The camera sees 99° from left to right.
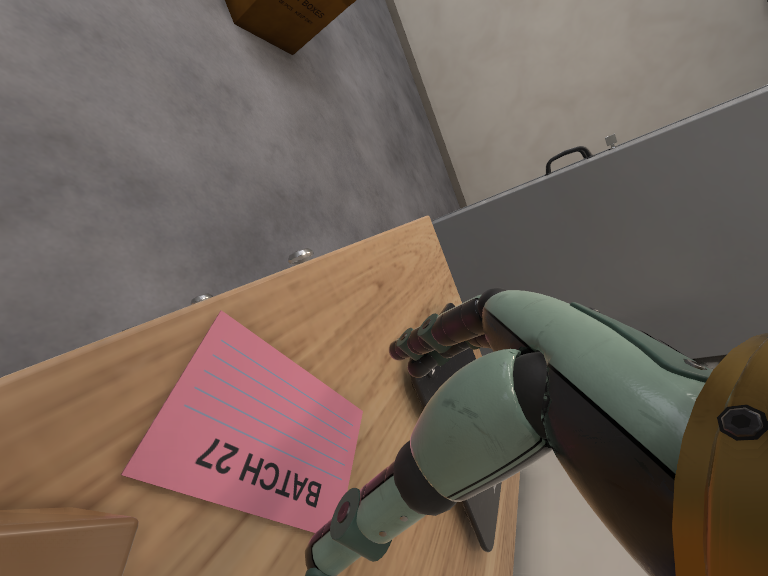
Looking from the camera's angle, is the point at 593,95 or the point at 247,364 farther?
the point at 593,95

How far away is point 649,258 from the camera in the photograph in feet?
2.002

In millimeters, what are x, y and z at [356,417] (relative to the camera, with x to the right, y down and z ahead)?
(-19, 92, 234)

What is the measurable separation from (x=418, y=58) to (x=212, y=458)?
4.698 m

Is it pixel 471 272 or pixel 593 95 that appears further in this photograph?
pixel 593 95

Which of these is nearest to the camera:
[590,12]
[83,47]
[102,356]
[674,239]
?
[102,356]

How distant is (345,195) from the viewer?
6.283 ft

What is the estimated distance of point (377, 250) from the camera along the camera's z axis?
332 mm

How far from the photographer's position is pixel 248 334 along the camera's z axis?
0.179 meters

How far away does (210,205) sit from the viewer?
1.139 metres

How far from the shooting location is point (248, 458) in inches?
6.31

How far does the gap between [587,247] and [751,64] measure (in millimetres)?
4006

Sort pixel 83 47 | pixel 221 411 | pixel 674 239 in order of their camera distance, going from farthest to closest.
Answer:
pixel 83 47 > pixel 674 239 > pixel 221 411

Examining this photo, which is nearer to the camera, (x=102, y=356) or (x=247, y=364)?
(x=102, y=356)

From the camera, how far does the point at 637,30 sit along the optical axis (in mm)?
3080

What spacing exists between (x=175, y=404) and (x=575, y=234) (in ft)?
2.310

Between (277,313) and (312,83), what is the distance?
2152mm

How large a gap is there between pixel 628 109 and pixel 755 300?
3.702 m

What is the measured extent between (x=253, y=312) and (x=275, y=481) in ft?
0.292

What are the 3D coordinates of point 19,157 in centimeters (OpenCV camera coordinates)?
(-82.9, -29.7, 75.2)

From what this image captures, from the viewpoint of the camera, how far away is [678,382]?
0.171 feet

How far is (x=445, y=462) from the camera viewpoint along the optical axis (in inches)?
3.02

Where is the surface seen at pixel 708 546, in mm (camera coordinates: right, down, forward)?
(33, 26, 33)
